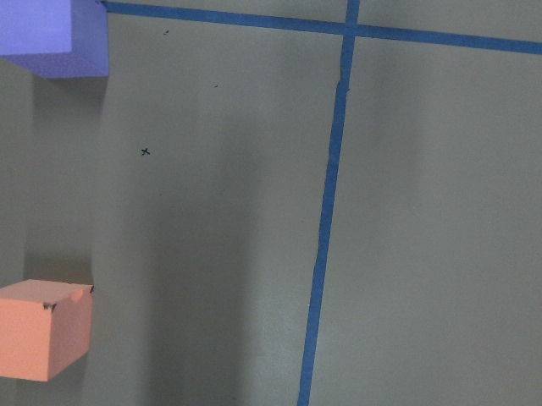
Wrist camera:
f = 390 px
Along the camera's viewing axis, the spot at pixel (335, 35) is 33.5 centimeters out.
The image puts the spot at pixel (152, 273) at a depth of 34.7 centimeters.
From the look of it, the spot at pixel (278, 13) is 33.7 centimeters from the camera.
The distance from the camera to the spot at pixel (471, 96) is 33.1 centimeters.
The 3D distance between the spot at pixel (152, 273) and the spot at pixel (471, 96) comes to 31.5 centimeters.
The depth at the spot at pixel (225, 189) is 34.2 centimeters.
